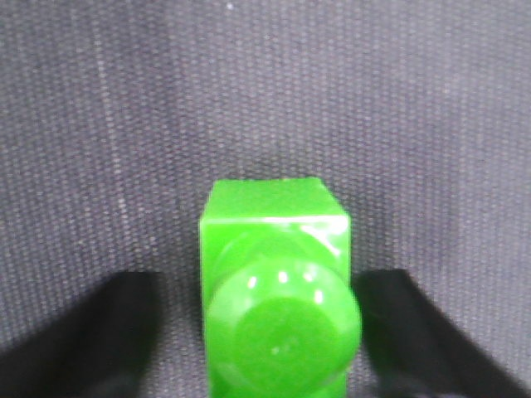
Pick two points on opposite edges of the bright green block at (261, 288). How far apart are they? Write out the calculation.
Actual span ≈ 3.1 cm
Endpoints: (202, 291), (348, 286)
Span in pixels = √((348 − 202)² + (291 − 286)²) = 146 px
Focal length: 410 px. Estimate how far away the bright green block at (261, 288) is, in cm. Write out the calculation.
Distance = focal length × actual span ÷ span in pixels = 410 × 3.1 ÷ 146 = 8.7 cm
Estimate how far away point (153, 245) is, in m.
0.122
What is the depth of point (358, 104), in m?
0.116
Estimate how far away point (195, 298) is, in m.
0.127
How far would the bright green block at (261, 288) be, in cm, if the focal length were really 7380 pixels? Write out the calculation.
Distance = focal length × actual span ÷ span in pixels = 7380 × 3.1 ÷ 146 = 156.7 cm
